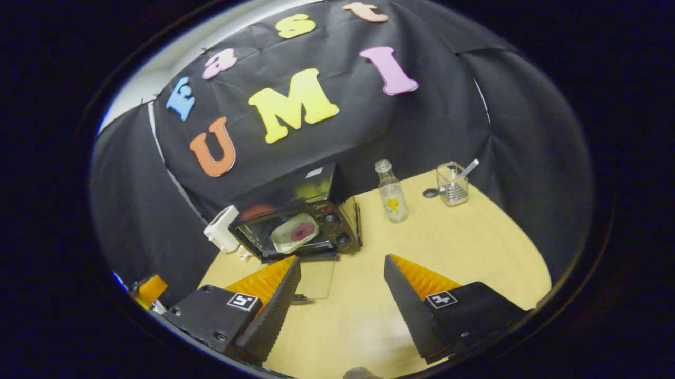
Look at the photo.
* **farther object (the tabletop seen at (463, 247) | the oven seen at (295, 223)):** oven
* **far object the surface at (379, 84) vs the surface at (463, 160):** surface at (463, 160)
* **direct distance the oven seen at (295, 223)–the tabletop seen at (463, 247) (m):** 0.443
* **viewer distance to the surface at (263, 127) (m):** 0.656
